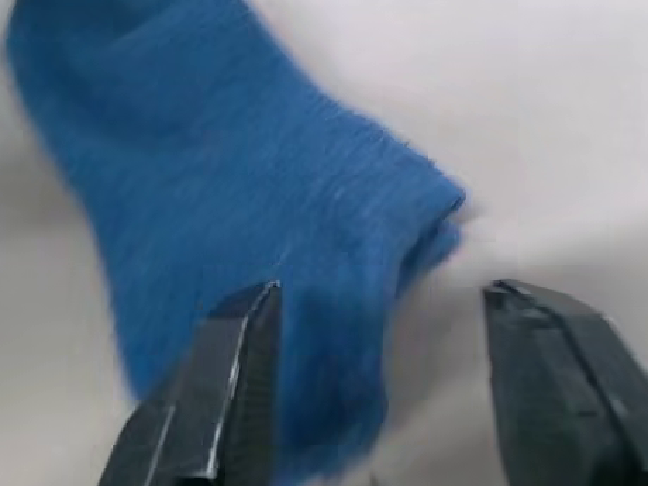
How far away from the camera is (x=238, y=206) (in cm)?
13.7

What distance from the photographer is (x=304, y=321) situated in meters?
0.113

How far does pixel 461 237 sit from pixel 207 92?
8.0 cm

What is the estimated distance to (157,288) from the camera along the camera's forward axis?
0.417ft

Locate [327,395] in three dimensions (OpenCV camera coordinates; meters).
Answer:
(0.001, 0.028, 0.104)

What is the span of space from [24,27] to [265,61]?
6.9cm

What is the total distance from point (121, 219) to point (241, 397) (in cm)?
8.6

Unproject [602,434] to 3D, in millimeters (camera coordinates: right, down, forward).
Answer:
(31, 21, 61)

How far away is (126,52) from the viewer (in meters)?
0.156

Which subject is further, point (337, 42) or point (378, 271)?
point (337, 42)

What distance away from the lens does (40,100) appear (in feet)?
0.508

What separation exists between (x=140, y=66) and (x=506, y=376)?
126mm

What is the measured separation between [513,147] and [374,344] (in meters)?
0.085

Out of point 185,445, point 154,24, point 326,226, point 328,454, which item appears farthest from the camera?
point 154,24

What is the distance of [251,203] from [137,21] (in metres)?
0.079

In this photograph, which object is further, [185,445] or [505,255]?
[505,255]

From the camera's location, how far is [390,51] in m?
0.187

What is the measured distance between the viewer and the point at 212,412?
2.51 inches

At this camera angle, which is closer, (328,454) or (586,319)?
(586,319)

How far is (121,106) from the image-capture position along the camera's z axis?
0.154 m

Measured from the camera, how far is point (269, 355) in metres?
0.084

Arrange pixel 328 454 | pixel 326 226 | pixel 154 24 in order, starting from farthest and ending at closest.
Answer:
pixel 154 24 → pixel 326 226 → pixel 328 454

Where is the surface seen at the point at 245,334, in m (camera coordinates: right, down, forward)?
(-0.010, 0.012, 0.075)
